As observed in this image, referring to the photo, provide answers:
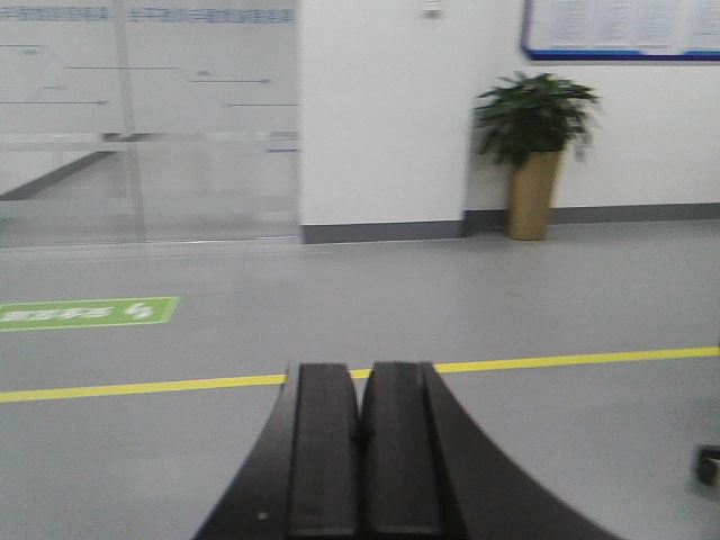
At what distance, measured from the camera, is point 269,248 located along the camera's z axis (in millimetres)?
3111

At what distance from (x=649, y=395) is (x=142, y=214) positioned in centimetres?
264.4

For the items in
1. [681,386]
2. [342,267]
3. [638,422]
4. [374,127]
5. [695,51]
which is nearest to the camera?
[638,422]

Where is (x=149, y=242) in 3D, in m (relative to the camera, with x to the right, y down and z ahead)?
(-1.232, -0.056, 3.206)

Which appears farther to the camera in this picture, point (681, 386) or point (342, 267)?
point (342, 267)

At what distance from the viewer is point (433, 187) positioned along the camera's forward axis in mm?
3232

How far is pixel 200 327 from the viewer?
86.44 inches

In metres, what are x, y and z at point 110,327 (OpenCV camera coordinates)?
(-0.993, 0.300, 2.196)

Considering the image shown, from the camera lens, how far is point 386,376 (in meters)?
0.11

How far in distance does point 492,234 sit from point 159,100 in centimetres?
203.3

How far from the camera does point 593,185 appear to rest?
3573 millimetres

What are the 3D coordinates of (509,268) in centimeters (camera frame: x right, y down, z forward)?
(74.8, 8.3, 283.2)

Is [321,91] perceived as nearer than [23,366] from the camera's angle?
No

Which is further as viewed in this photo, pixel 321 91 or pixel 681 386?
pixel 321 91

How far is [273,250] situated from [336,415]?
3.00 m

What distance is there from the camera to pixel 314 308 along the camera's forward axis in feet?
7.76

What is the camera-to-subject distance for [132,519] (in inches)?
50.79

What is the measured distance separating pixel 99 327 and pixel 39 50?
161.1 centimetres

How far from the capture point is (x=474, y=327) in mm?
2210

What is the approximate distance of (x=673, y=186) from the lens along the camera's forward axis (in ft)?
11.98

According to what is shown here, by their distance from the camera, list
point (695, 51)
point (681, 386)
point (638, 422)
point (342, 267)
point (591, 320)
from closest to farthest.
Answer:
point (638, 422) < point (681, 386) < point (591, 320) < point (342, 267) < point (695, 51)

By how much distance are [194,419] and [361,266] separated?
4.469 feet

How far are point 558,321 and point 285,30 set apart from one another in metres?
2.01
